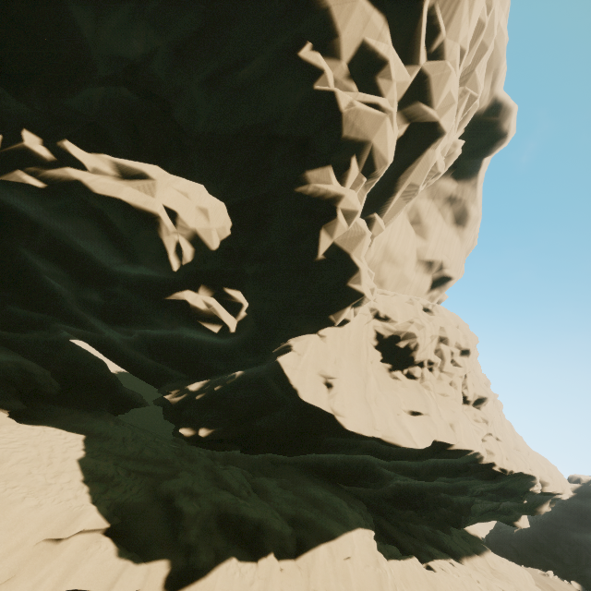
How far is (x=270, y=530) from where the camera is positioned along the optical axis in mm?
11461

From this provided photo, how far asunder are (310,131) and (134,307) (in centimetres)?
1083

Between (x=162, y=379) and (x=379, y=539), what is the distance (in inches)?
722

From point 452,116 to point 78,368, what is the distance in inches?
963

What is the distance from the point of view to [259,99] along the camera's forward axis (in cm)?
1261

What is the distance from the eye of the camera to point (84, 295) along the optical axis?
13047 mm

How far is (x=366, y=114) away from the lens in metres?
12.3

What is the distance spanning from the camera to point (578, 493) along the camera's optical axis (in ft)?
180

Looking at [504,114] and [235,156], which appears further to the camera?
[504,114]

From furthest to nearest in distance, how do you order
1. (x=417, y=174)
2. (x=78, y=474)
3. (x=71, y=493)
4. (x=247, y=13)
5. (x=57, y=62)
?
(x=417, y=174) > (x=57, y=62) > (x=247, y=13) > (x=78, y=474) > (x=71, y=493)

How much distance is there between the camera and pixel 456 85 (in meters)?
15.3

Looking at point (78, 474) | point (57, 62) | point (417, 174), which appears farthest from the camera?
point (417, 174)

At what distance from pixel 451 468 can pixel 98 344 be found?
2052 cm

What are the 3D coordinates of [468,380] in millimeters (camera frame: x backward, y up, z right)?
(-16125, -4661, 9448)

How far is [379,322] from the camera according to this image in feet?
58.3

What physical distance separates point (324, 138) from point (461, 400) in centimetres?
1413

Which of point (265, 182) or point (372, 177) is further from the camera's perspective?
point (372, 177)

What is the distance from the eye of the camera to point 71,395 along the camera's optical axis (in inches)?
595

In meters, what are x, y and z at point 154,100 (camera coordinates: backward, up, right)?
(-12.52, 8.28, -5.97)

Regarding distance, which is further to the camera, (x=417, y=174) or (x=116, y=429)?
(x=417, y=174)

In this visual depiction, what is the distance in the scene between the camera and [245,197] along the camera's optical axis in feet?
42.9

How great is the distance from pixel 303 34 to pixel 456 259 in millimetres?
23729

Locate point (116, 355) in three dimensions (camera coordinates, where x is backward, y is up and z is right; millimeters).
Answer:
(-16703, -3367, -10100)
